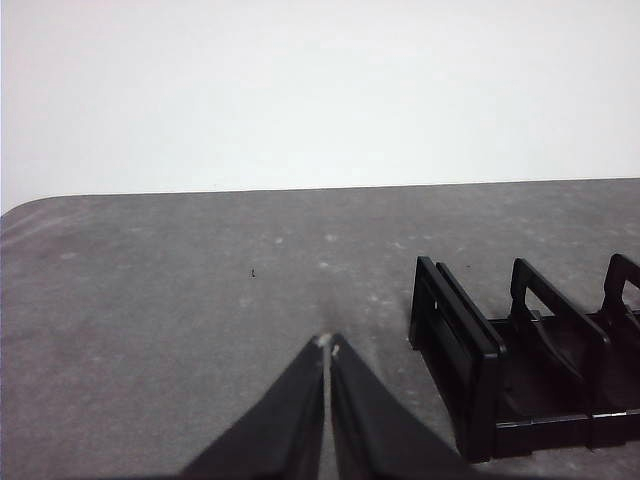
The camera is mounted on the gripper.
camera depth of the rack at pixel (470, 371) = 26 cm.
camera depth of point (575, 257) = 52 cm.
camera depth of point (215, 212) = 65 cm.
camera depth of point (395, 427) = 8 cm.
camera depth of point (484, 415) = 26 cm.
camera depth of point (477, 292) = 45 cm.
